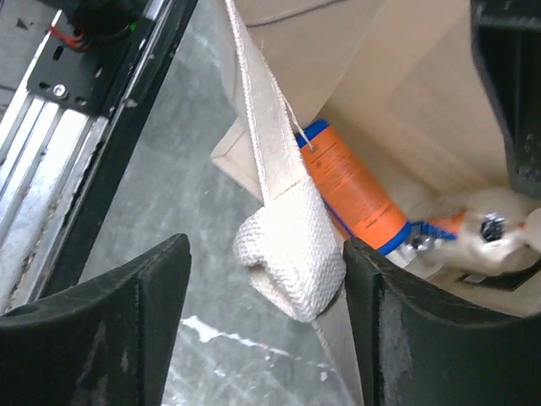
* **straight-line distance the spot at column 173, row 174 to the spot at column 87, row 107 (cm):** 10.2
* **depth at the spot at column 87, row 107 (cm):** 36.5
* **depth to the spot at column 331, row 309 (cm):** 12.3
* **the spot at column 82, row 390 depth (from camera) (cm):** 6.7
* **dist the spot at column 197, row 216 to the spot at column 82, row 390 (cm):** 31.1
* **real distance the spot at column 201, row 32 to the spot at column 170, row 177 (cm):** 15.6
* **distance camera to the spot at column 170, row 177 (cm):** 37.6
